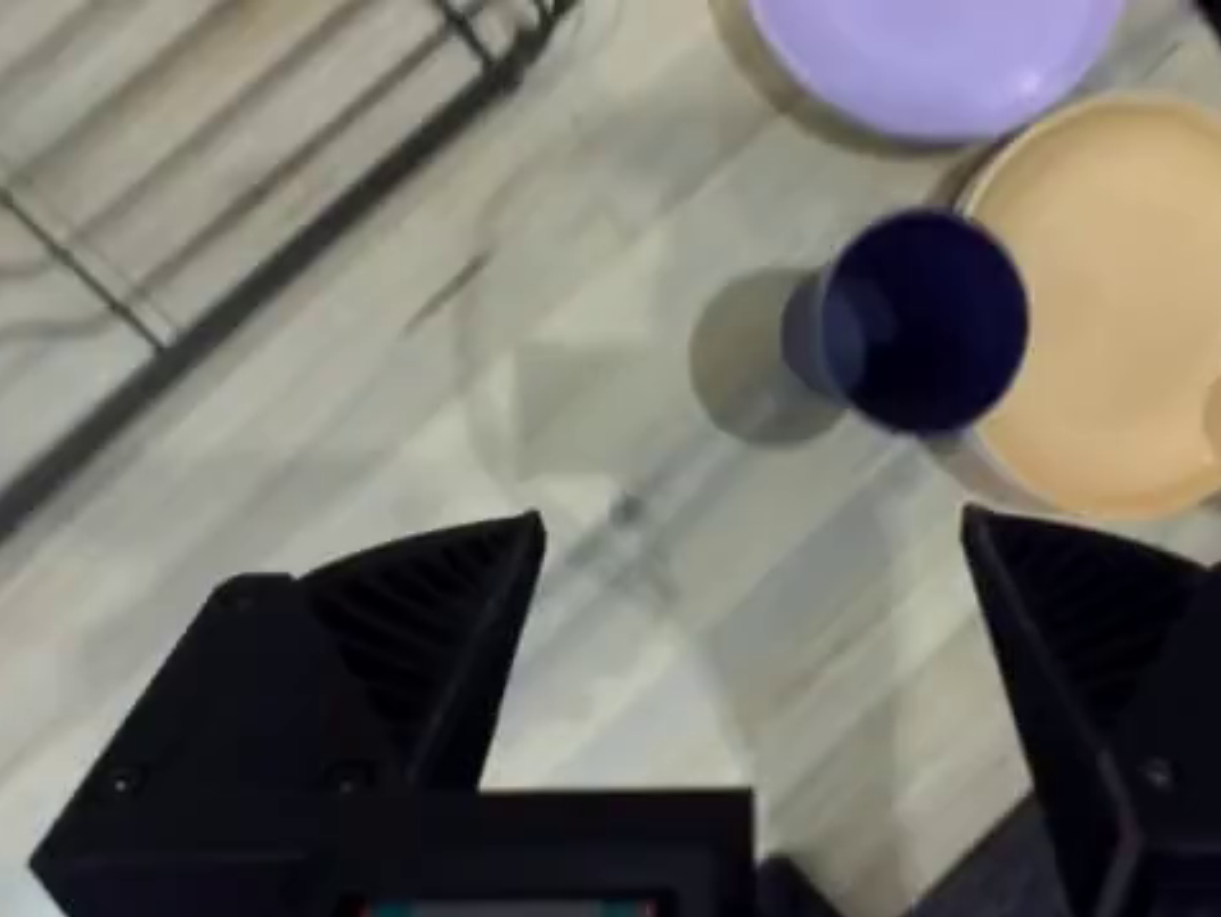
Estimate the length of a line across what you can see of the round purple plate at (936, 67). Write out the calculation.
True span ≈ 12.7 cm
Opposite edges: (790, 70), (1086, 70)
Span in the image = 1086 − 790 = 296 px
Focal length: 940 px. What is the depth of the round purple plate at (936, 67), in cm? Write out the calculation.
Distance = focal length × true span ÷ span in the image = 940 × 12.7 ÷ 296 = 40.3 cm
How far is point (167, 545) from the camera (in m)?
0.370
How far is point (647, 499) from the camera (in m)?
0.404
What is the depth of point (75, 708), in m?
0.369
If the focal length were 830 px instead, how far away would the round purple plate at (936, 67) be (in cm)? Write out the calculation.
Distance = focal length × true span ÷ span in the image = 830 × 12.7 ÷ 296 = 35.6 cm
